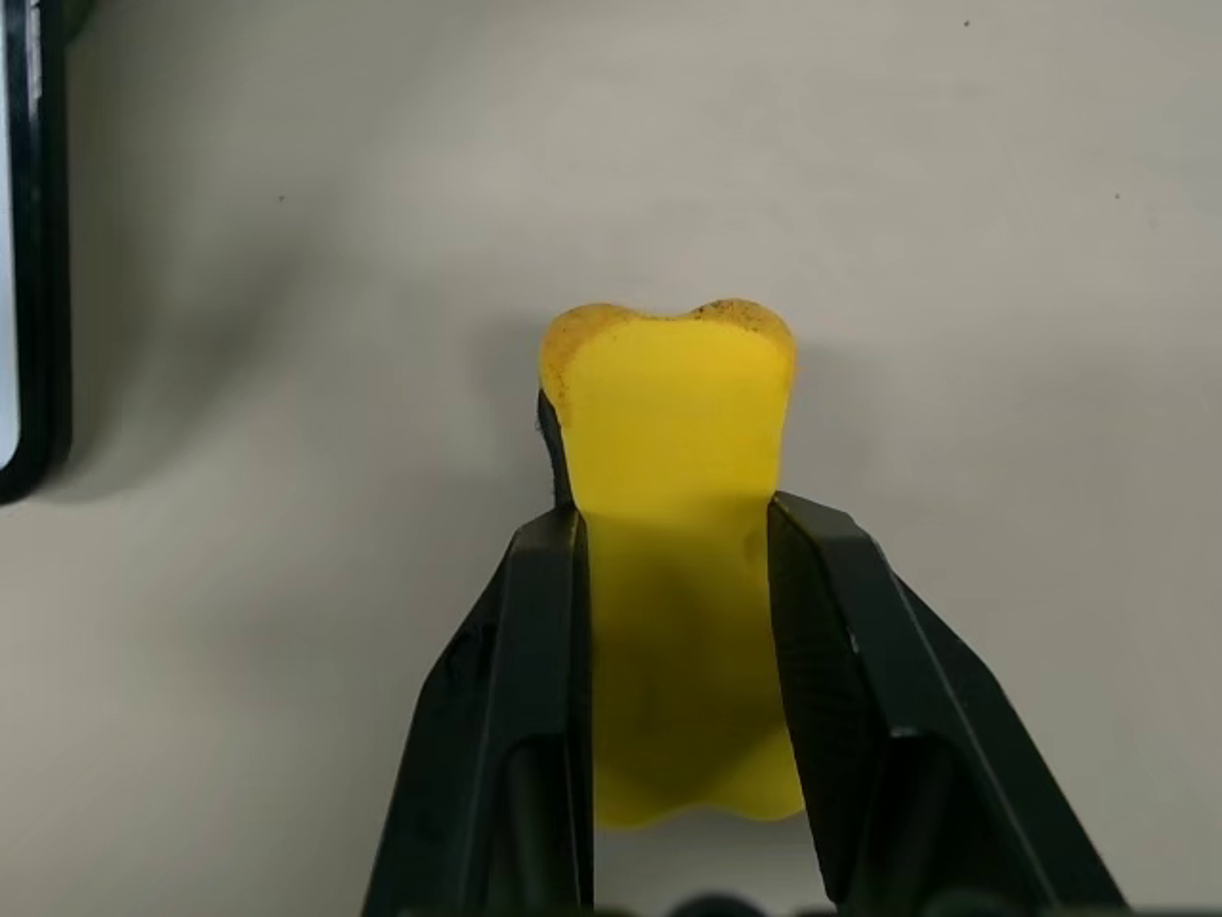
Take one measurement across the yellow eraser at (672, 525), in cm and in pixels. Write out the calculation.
Physical span ≈ 6.1 cm
Endpoints: (666, 317), (681, 808)
Apparent span = √((681 - 666)² + (808 - 317)²) = 491 px
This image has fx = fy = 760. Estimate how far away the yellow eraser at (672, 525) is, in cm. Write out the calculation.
Distance from the camera = focal length · physical span / apparent span = 760 · 6.1 / 491 = 9.4 cm
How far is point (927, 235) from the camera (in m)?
0.14
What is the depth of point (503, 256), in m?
0.13
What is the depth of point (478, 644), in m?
0.07
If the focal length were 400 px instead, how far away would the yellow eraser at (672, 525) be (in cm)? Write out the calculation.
Distance from the camera = focal length · physical span / apparent span = 400 · 6.1 / 491 = 5.0 cm
